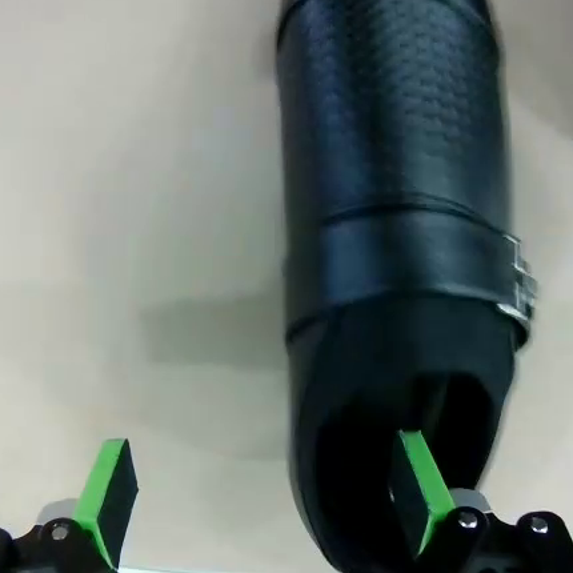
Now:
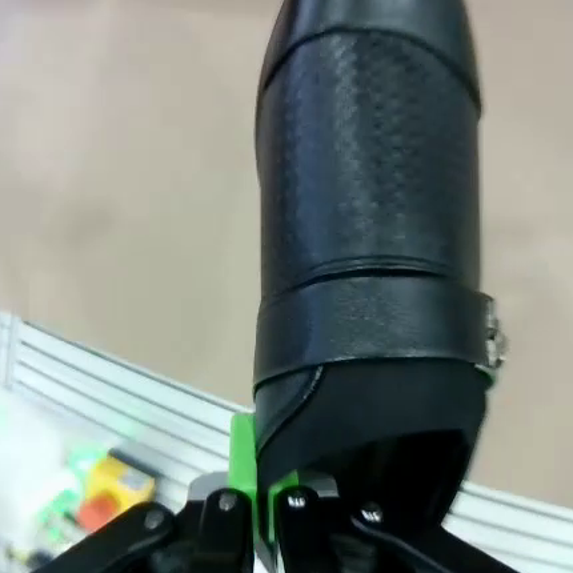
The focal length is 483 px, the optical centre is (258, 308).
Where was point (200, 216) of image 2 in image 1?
out of view
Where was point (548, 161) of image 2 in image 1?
[13, 211]
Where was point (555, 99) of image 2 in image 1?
[2, 108]
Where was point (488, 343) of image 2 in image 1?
on the gripper
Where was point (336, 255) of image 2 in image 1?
moved
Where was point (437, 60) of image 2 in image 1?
moved
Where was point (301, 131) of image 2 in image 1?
moved
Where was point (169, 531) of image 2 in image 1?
on the gripper
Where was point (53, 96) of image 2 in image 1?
out of view
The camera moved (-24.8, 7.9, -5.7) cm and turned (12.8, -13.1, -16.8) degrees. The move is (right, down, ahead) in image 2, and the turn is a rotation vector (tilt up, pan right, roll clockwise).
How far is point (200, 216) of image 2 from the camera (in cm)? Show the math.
In image 1: out of view, so can't triangulate
Depth ~ 35.9 cm
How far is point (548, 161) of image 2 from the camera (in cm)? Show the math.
In image 1: (13, 211)
Lens distortion: too large to triangulate
Depth ~ 27.6 cm
